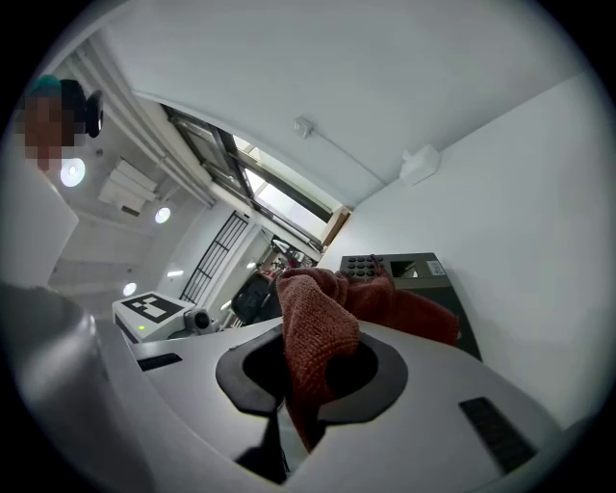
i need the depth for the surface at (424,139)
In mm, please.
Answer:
331 millimetres
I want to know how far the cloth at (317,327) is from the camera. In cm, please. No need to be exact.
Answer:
6 centimetres
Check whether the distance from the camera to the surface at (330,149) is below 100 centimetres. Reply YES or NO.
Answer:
YES
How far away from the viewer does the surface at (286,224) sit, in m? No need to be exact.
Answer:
3.66 metres
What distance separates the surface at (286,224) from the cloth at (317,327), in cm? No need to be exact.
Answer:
369 centimetres
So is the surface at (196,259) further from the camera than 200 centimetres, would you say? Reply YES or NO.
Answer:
YES
